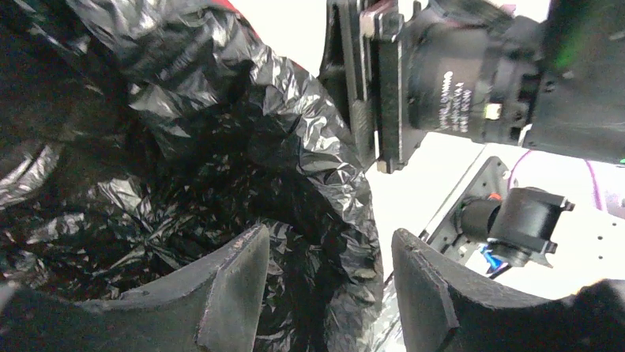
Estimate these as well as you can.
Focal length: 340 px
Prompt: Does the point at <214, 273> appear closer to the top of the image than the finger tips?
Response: no

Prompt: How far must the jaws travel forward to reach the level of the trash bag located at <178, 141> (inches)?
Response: 1.7

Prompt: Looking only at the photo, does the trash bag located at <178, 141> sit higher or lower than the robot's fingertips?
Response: higher

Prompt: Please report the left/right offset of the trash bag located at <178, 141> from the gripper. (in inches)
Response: 2.9 to the left

